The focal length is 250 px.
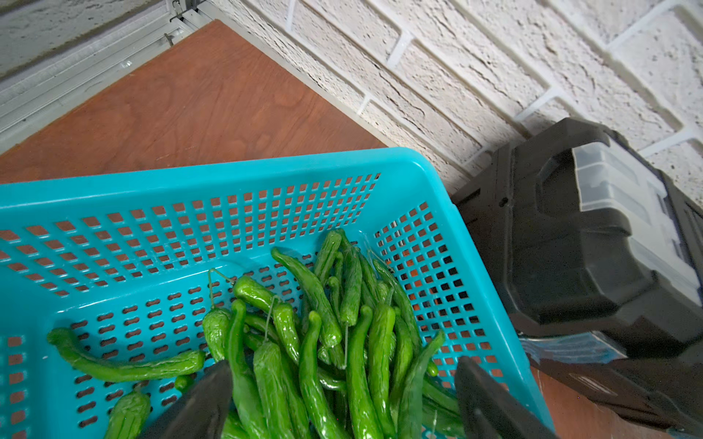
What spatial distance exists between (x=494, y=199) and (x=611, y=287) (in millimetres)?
121

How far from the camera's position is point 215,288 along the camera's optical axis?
22.7 centimetres

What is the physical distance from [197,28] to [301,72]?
0.485ft

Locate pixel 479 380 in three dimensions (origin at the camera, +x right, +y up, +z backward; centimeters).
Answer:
(4.2, -4.6, -7.8)

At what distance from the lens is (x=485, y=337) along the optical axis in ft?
0.69

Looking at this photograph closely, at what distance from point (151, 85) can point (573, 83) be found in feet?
1.52

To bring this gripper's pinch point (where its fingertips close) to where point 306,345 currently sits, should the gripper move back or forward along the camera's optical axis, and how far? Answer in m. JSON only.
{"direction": "forward", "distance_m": 0.108}

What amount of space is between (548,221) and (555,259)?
0.116 ft

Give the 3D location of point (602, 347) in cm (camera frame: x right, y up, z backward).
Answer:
(20.7, -9.3, -19.9)

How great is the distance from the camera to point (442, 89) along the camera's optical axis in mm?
323

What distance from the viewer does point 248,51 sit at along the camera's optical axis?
0.34 m

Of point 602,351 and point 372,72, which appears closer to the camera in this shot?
point 602,351

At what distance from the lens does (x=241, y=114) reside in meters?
0.30

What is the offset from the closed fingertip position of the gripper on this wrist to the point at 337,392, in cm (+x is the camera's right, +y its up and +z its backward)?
(-0.8, -8.1, -11.1)

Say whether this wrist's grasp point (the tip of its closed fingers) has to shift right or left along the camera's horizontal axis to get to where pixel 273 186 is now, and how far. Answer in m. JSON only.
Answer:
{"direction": "left", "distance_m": 0.055}

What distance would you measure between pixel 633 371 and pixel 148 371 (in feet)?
1.35

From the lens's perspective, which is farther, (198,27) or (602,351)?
(198,27)

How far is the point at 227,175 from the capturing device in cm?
15.9

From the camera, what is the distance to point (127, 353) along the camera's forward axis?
190 millimetres

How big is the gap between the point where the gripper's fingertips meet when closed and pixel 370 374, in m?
0.14

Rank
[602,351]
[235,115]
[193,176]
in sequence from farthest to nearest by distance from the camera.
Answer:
[235,115] → [602,351] → [193,176]

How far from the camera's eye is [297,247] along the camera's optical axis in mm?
273

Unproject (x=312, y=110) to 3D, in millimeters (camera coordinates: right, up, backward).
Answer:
(-47, 149, -342)

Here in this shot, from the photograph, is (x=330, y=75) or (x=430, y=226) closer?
(x=430, y=226)

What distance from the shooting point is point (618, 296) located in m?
0.17

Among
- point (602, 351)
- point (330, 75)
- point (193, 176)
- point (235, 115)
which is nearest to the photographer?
point (193, 176)

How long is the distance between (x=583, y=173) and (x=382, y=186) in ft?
0.55
